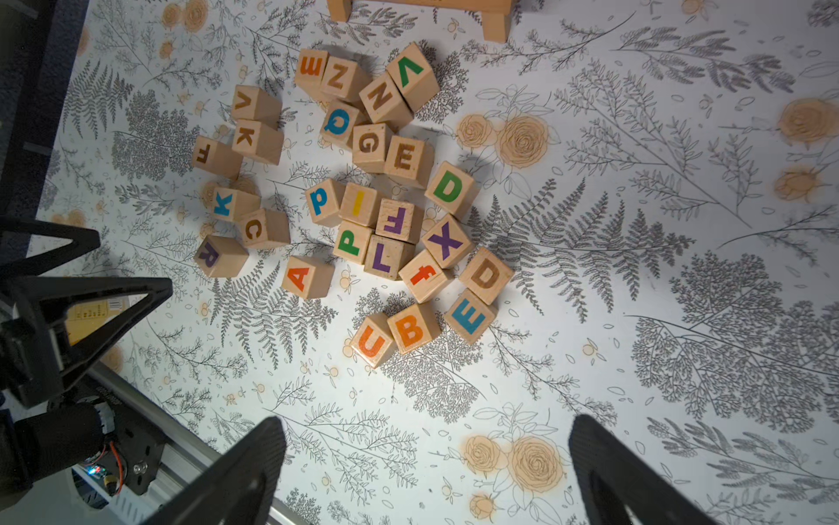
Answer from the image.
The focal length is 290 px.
- the plain-wood letter block at pixel x=485, y=276 physical width: 1.2 inches
- true width of the cube at pixel x=415, y=327: 1.4 inches
- true distance the wooden stand at pixel x=494, y=33 to the plain-wood letter block at pixel x=485, y=276: 7.3 inches
